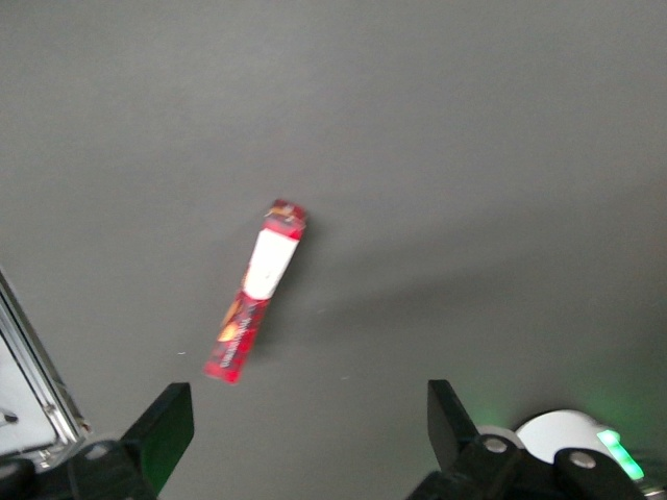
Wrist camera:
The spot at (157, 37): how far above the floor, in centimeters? About 0.0 cm.
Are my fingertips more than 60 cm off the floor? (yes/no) No.
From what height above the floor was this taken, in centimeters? About 52.9 cm.
